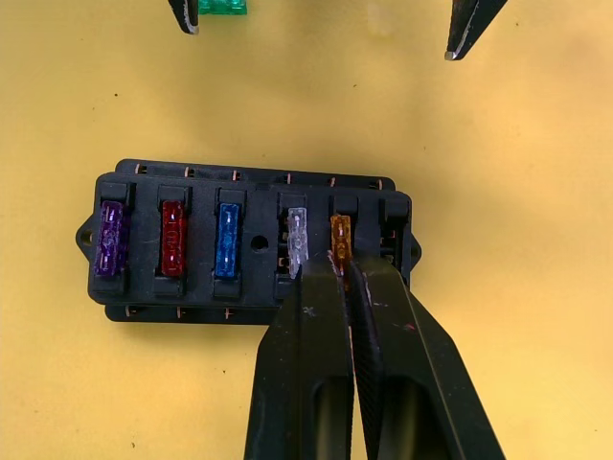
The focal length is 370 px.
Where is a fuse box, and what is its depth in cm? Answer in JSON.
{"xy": [186, 243], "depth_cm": 10.2}
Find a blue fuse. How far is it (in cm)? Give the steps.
Pixel: (228, 211)
Opposite edges: (225, 277), (229, 204)
Span in pixels = √((229 - 225)² + (277 - 204)²) = 73 px
Physical span ≈ 2.0 cm
Depth = focal length × physical span / span in pixels = 370 × 2.0 / 73 = 10.1 cm
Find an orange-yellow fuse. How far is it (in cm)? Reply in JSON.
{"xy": [341, 222], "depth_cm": 10.3}
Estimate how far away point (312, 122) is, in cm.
13.7
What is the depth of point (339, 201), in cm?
10.8
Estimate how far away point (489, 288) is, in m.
0.141
